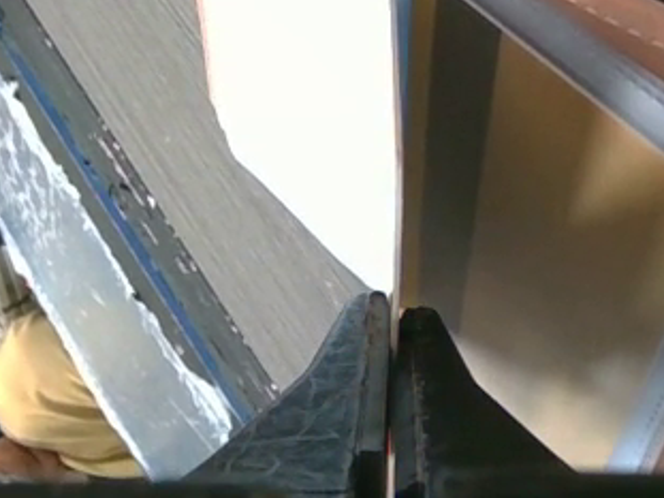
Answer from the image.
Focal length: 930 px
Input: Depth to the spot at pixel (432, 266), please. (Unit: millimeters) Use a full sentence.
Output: The spot at pixel (432, 266) sits 162 millimeters from the camera.
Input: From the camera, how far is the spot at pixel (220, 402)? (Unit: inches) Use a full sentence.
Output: The spot at pixel (220, 402) lies at roughly 16.4 inches from the camera.
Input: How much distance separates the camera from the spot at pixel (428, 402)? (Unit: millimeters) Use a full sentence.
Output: The camera is separated from the spot at pixel (428, 402) by 99 millimeters.
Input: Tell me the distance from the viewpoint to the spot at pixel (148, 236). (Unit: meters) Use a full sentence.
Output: The spot at pixel (148, 236) appears at a camera distance of 0.397 meters.
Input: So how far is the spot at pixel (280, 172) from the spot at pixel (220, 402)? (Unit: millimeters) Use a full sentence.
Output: The actual distance between the spot at pixel (280, 172) and the spot at pixel (220, 402) is close to 230 millimeters.
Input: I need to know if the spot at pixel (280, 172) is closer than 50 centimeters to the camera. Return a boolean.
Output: true
